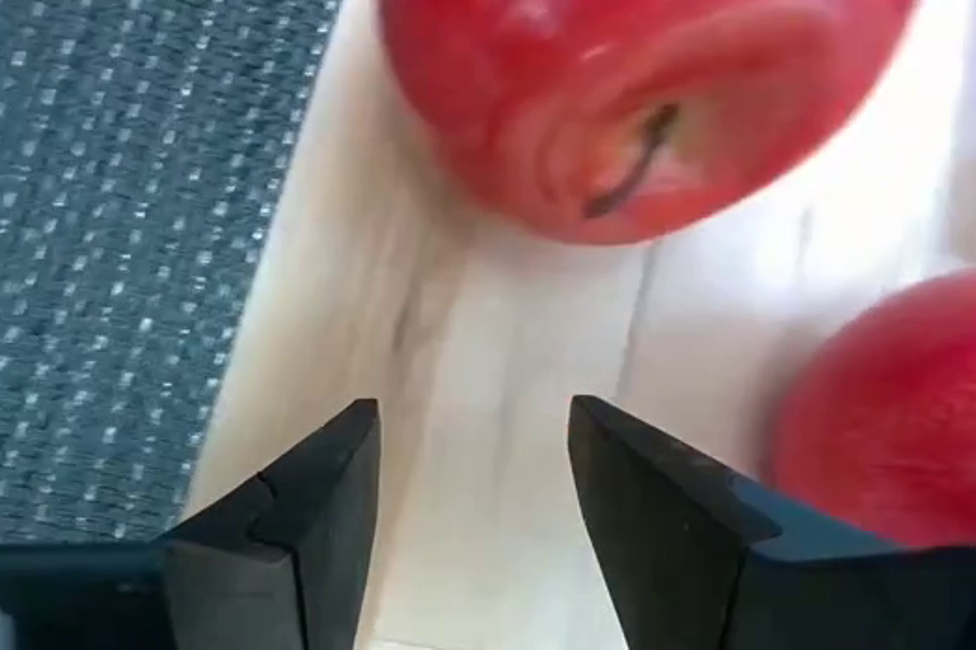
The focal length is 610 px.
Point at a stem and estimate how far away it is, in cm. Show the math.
Position in the image: (656, 131)
Edge pixels: (598, 217), (677, 106)
Size in pixels = sqrt((677 - 598)^2 + (217 - 106)^2) = 136 px
True size: about 2.1 cm
Distance = focal length * true size / size in pixels = 610 * 2.1 / 136 = 9.4 cm
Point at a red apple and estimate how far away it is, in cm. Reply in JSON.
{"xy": [891, 436], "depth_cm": 10.7}
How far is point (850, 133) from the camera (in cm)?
16.8
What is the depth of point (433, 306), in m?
0.13
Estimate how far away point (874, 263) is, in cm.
16.7
